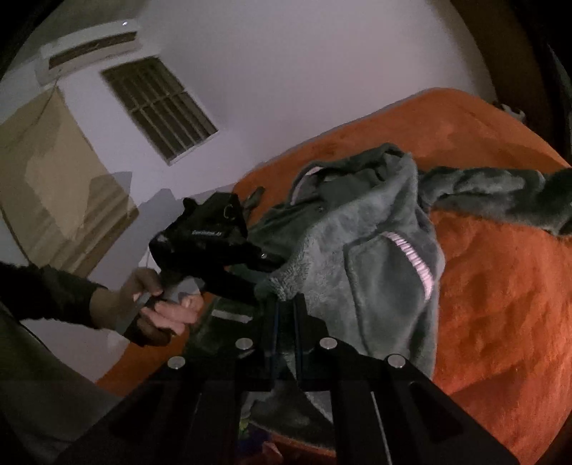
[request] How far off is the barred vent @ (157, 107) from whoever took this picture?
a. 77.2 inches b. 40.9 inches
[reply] b
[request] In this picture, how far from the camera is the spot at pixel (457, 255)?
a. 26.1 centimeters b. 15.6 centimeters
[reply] a
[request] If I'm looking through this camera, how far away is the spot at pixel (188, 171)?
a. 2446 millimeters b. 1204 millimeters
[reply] b
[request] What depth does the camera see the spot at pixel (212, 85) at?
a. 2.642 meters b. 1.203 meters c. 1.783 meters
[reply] b
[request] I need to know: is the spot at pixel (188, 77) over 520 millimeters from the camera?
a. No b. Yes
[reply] b
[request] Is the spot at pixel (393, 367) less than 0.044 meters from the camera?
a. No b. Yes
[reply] a
